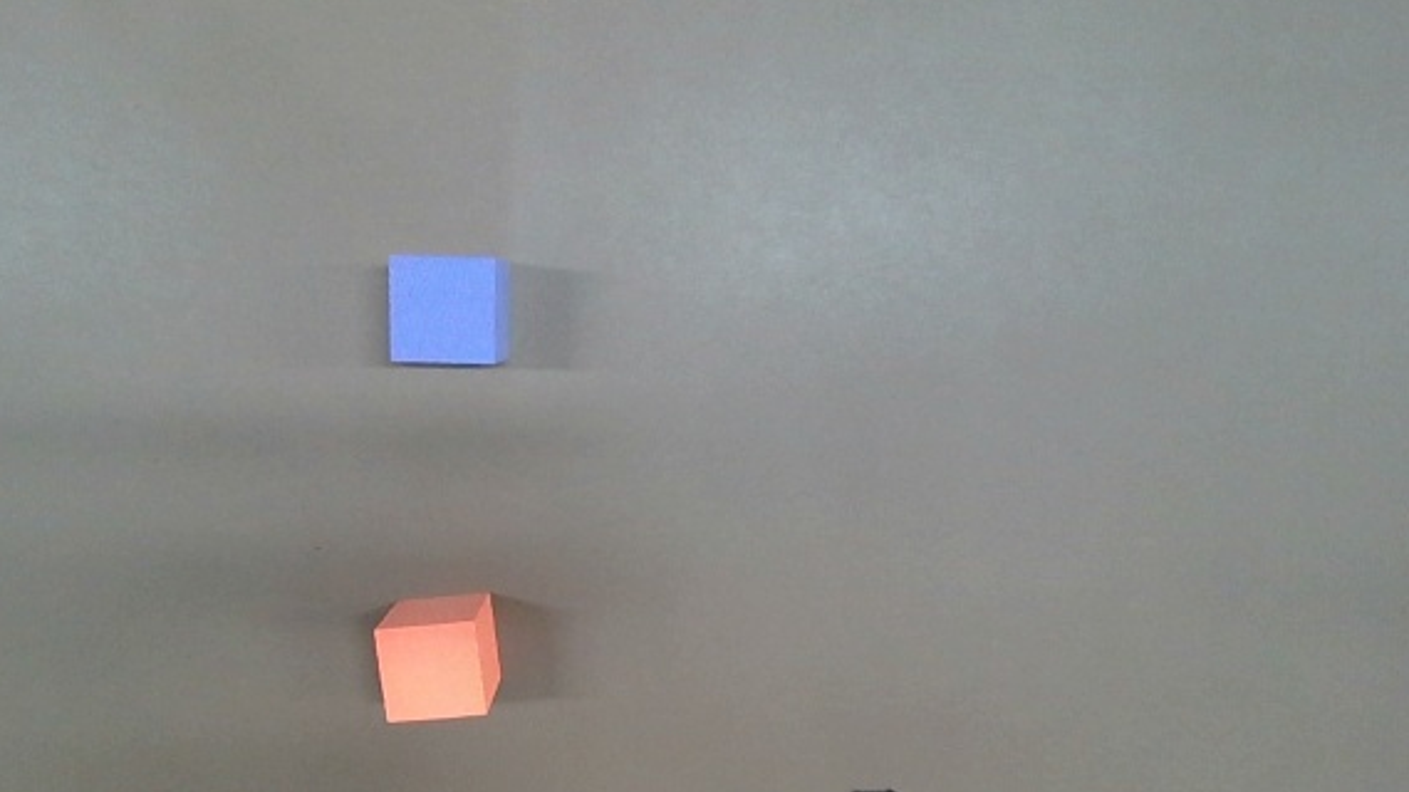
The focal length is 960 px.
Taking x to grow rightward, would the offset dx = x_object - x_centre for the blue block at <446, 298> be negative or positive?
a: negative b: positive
a
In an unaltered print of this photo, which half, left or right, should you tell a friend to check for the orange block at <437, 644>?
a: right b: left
b
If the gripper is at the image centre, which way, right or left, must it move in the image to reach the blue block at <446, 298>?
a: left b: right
a
